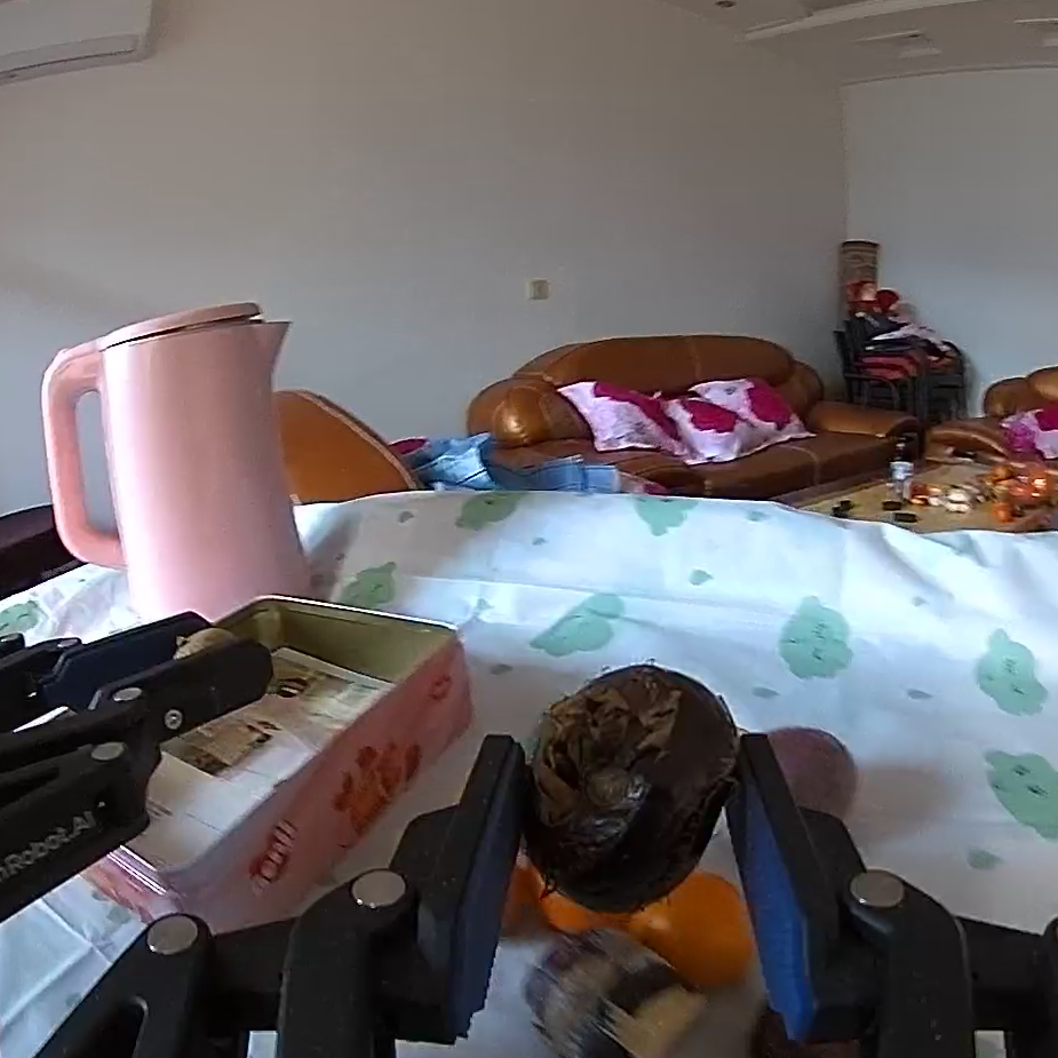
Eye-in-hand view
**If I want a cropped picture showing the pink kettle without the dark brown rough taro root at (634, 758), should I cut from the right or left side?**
Right.

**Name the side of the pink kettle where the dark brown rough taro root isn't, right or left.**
Left.

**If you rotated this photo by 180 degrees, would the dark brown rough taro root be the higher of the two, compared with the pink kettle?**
Yes.

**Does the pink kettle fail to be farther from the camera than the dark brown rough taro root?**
No.

